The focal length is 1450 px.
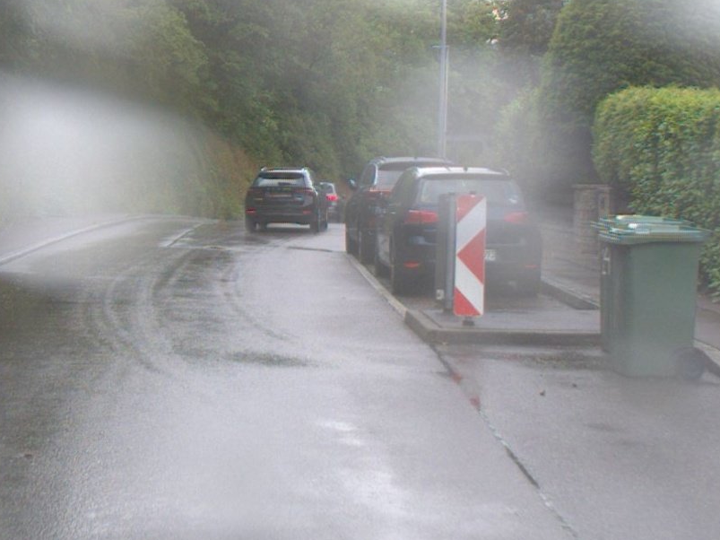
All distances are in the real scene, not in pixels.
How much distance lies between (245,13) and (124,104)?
22.9 m

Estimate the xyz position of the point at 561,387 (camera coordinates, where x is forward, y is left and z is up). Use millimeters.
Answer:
(10286, -1393, -766)

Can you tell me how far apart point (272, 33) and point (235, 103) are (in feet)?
14.0

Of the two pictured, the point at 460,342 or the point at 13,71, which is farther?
the point at 13,71

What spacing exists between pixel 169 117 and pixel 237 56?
399 inches

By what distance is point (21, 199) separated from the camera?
101 ft

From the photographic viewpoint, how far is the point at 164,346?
1186 centimetres

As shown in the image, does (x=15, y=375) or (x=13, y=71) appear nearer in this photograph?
(x=15, y=375)

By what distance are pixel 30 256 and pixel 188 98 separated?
49709mm

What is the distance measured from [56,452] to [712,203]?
32.2 feet

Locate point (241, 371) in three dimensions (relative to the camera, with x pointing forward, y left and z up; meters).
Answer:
(10.61, 0.87, -0.70)

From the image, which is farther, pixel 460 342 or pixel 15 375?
pixel 460 342

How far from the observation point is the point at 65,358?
36.4 ft

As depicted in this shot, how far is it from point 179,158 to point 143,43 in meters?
7.37

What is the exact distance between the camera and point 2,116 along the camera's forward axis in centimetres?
3371

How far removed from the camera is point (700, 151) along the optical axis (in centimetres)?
1587

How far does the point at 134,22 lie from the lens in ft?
200

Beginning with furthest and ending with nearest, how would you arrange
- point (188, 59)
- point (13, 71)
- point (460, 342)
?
point (188, 59)
point (13, 71)
point (460, 342)

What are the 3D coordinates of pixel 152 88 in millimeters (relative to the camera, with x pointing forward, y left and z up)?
(54546, 7899, 6576)

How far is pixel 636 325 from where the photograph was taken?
35.1 ft

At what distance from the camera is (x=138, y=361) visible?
35.8ft

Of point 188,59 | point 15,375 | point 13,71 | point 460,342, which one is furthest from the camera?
point 188,59

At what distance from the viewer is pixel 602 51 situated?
22.4 meters
